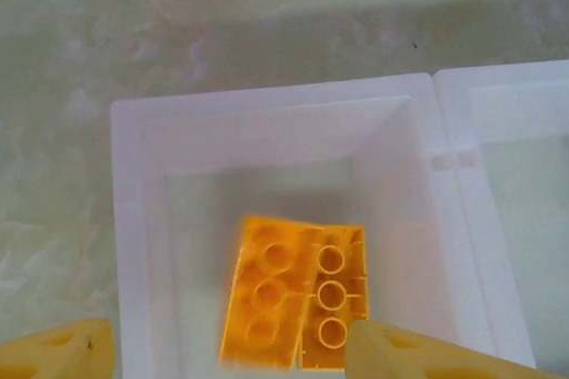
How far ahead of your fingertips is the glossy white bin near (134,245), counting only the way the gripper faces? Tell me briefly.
48 mm forward.
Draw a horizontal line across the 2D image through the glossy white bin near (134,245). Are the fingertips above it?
No.
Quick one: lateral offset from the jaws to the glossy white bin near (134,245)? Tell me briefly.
Close to 32 mm to the left.
